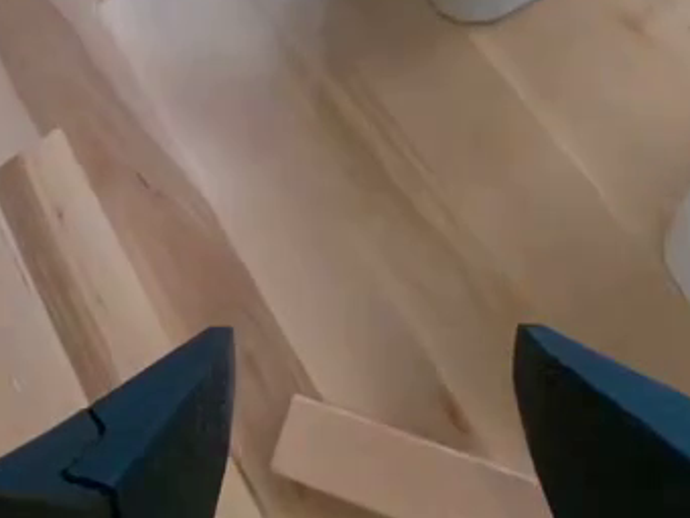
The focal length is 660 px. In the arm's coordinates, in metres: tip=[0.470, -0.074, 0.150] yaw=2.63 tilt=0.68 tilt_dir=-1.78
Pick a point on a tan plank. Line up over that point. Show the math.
Tan plank: at (412, 476)
Going straight down, the gripper lands at: (440, 399)
Error right in the image ≈ -0.012 m
Error up in the image ≈ -0.028 m
Image right, in the arm's axes = (cos(yaw), sin(yaw)) = (cos(2.63), sin(2.63)) = (-0.872, 0.490)
Image up, in the arm's axes = (-sin(yaw), cos(yaw)) = (-0.490, -0.872)
Move = error right × image right + error up × image up = -0.012 × (-0.872, 0.490) + (-0.028) × (-0.490, -0.872) = (0.024, 0.019) m
Goal = tip + move = (0.470, -0.074) + (0.024, 0.019) = (0.494, -0.055) m
Distance to move = √(0.024² + 0.019²) = 0.031 m
Lined up before moving (within 0.02 m)? 0.031 ≥ 0.02, so no
